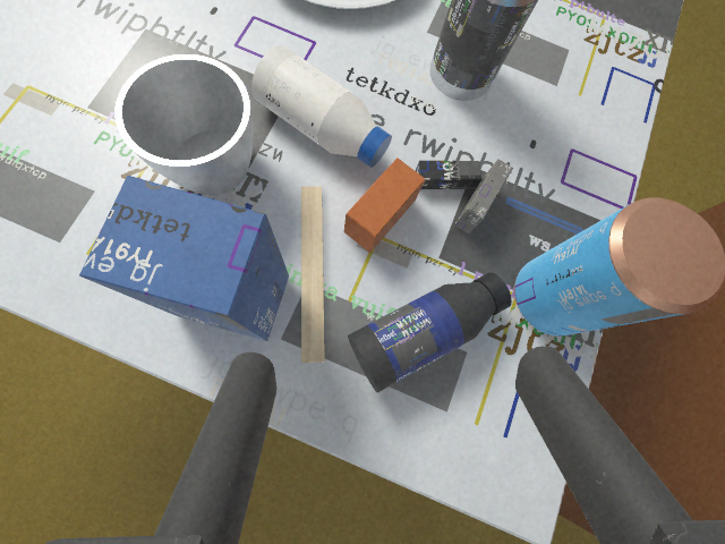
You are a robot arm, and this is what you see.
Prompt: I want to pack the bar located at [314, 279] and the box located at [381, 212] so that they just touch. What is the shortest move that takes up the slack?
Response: 1.7 centimetres

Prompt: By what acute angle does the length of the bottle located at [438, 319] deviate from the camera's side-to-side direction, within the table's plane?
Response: 28 deg

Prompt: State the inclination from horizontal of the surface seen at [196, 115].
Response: 75 deg

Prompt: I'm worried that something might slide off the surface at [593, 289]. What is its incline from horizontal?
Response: 90 deg

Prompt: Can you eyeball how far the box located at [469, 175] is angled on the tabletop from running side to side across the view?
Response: 3 deg

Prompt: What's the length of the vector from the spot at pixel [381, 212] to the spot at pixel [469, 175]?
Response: 9.2 centimetres

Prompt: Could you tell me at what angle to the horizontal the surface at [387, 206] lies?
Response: 0 deg

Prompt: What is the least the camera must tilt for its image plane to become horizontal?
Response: 16 deg

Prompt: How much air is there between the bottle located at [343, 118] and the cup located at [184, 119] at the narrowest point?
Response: 2.3 centimetres

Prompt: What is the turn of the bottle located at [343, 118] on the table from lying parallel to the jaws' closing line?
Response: 38 deg

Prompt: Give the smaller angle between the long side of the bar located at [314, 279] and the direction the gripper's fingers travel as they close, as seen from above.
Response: 89 deg

